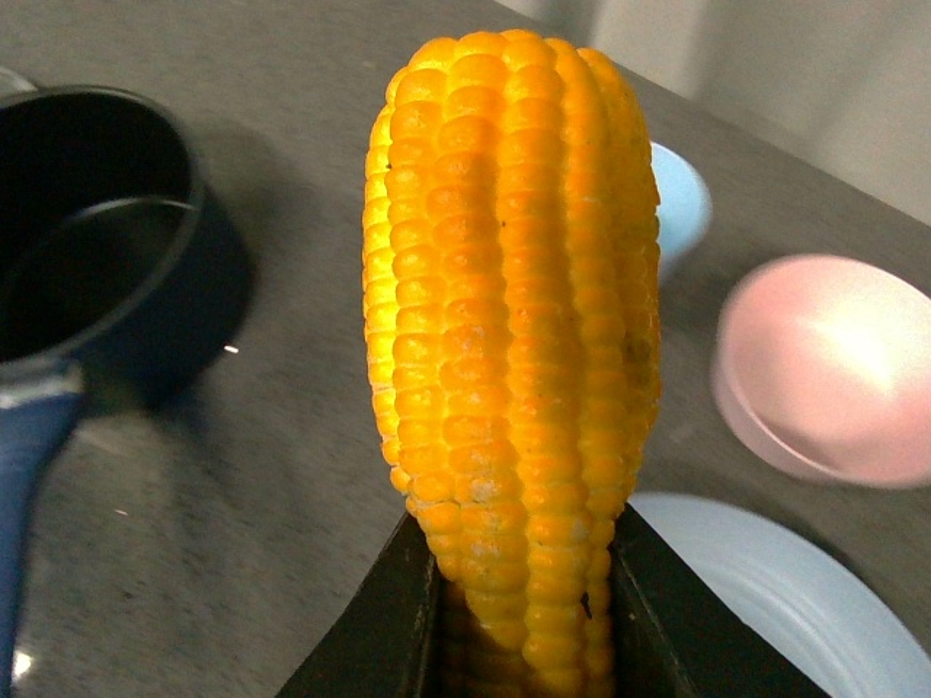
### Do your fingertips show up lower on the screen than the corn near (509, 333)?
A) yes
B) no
A

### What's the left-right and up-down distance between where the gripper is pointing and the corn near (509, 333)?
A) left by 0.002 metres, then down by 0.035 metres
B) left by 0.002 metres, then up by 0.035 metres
B

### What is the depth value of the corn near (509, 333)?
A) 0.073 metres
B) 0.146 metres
A

